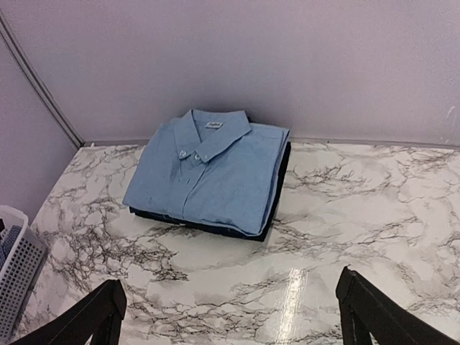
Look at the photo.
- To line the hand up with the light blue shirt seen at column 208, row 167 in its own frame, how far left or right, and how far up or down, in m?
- Move the gripper 0.025 m left and 0.093 m down.
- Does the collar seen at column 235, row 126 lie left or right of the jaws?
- Right for the collar seen at column 235, row 126.
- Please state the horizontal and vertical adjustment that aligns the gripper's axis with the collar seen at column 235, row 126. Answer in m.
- The in-plane displacement from the gripper axis to the collar seen at column 235, row 126 amounts to 0.022 m right and 0.038 m down.
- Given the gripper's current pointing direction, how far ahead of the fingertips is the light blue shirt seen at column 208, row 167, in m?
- Approx. 0.323 m.
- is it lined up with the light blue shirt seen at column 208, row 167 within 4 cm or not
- no
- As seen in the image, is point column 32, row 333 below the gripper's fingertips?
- Yes.
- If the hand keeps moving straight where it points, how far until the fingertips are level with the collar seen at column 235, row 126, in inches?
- Around 15.3 in to go.
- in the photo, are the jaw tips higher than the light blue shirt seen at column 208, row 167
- No.
